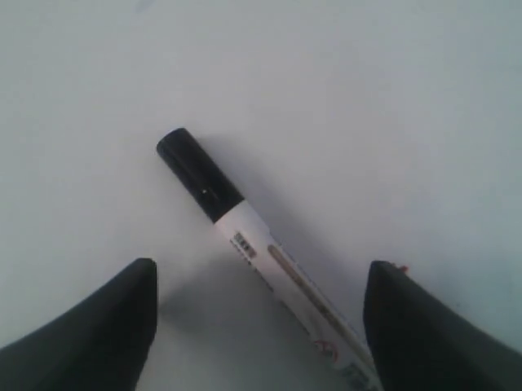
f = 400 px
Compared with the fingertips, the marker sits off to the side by 17 millimetres to the left.
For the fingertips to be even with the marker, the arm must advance 30 millimetres.
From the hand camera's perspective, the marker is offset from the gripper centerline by 15 millimetres up.
